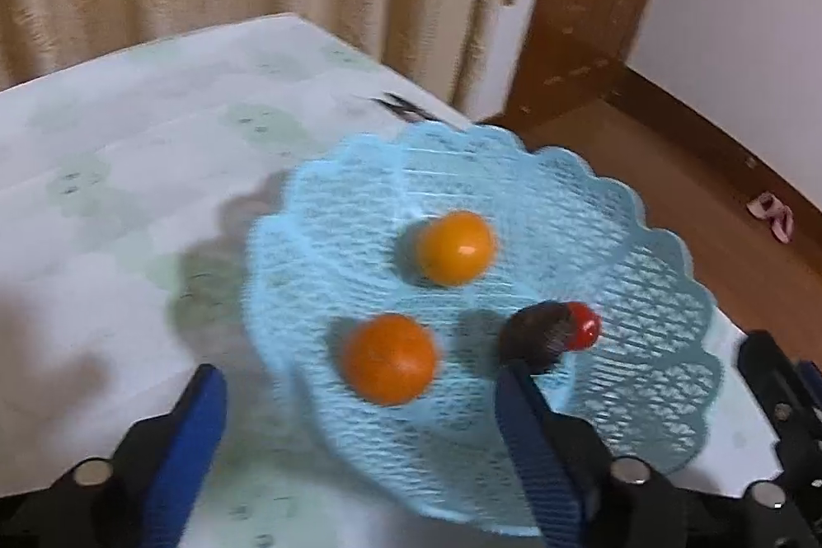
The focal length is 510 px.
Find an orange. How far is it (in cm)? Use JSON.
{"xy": [391, 356], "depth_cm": 19.4}
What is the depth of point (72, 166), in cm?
29.9
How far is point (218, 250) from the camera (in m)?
0.264
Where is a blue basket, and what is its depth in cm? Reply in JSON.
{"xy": [331, 259], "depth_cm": 24.2}
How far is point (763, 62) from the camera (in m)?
1.505
